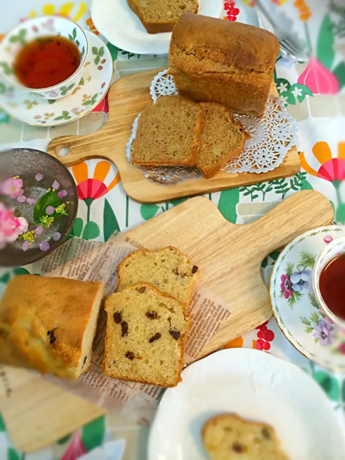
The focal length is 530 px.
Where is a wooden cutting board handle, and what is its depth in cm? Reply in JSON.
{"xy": [291, 219], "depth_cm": 52.9}
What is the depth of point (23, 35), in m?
0.575
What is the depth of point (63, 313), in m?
0.488
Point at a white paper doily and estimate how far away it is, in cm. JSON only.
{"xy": [254, 149], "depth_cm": 55.3}
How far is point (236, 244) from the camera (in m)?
0.529
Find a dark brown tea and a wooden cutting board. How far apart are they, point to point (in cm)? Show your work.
Dark brown tea: at (46, 61), depth ≈ 57.6 cm
Wooden cutting board: at (119, 134), depth ≈ 58.3 cm
Difference in the image plane ≈ 11.2 cm
Depth difference = 58.3 − 57.6 = 0.7 cm
Total distance = √(difference in the image plane² + depth difference²) = √(11.2² + 0.7²) = 11.2 cm
